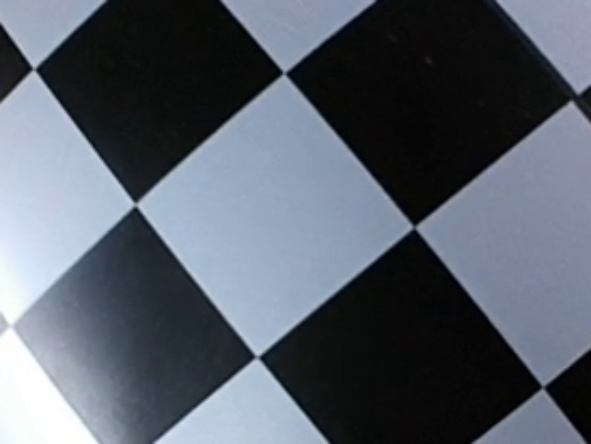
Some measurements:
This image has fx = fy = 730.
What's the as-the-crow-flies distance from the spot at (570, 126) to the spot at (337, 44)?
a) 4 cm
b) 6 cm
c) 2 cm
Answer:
a
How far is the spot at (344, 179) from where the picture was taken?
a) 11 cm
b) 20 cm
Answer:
a
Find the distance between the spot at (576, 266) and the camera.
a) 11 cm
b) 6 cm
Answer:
a
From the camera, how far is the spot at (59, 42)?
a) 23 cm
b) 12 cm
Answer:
b
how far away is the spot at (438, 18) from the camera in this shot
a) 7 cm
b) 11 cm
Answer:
b
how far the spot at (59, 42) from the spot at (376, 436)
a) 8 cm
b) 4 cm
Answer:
a
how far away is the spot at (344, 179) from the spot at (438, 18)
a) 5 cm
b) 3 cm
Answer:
b
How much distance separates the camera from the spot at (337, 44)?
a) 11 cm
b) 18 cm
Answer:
a
